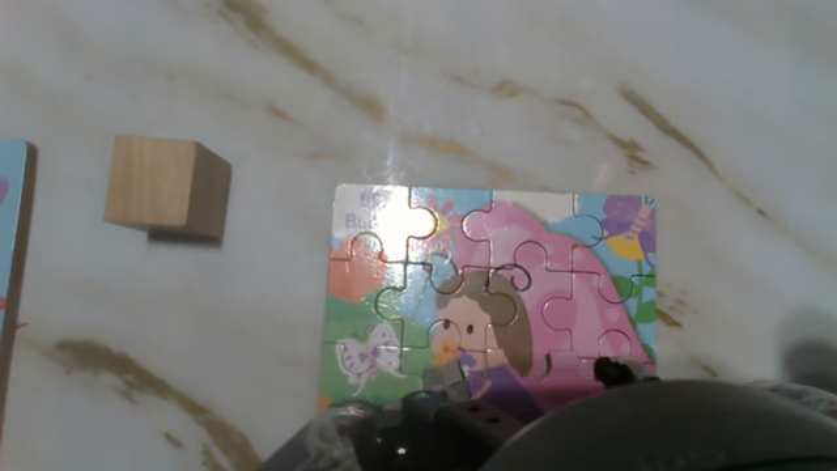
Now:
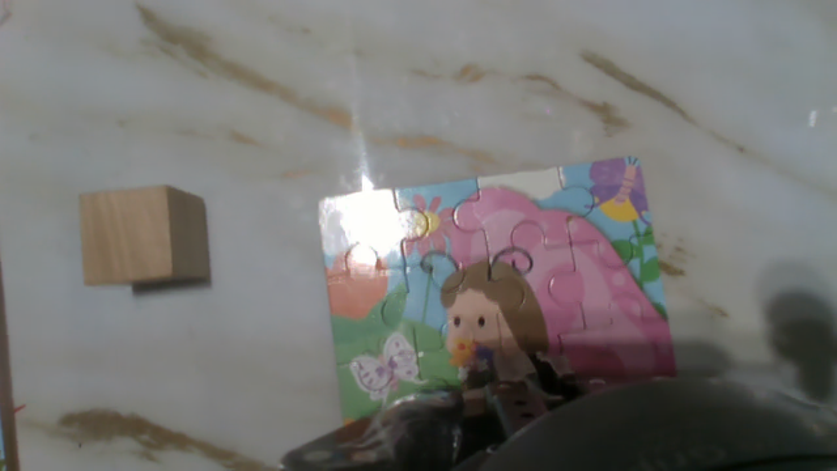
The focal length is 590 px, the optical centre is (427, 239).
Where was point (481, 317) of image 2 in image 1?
[471, 324]
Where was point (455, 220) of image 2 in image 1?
[464, 227]
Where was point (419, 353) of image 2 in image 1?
[403, 348]
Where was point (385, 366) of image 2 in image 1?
[368, 353]
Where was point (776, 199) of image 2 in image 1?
[787, 267]
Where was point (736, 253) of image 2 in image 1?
[737, 312]
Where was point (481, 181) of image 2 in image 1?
[497, 194]
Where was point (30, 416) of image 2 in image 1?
[30, 335]
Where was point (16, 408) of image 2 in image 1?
[18, 325]
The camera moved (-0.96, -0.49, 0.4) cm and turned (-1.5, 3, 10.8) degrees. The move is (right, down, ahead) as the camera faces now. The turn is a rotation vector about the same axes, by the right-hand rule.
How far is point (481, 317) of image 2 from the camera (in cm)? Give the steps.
Match in image 1: (471, 324)
Lens distortion: small
Corrected for the turn = (471, 324) rotated by (1.5, -3, -10.8) degrees = (454, 301)
Parallax in x = 454 - 481 = -27 px
Pixels from centre = 454 - 427 = 27 px
Depth = (focal length * move right - pixels from centre * move ahead) / parallax = (590 * (-0.96) - 27 * 0.4) / (-27) = (-566.4 - 10.8) / (-27) = -577.2 / (-27) = 21.4 cm
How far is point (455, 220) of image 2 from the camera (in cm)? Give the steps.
Match in image 1: (464, 227)
Lens distortion: small
Corrected for the turn = (464, 227) rotated by (1.5, -3, -10.8) degrees = (429, 208)
Parallax in x = 429 - 455 = -26 px
Pixels from centre = 429 - 427 = 2 px
Depth = (focal length * move right - pixels from centre * move ahead) / parallax = (590 * (-0.96) - 2 * 0.4) / (-26) = (-566.4 - 0.8) / (-26) = -567.2 / (-26) = 21.8 cm
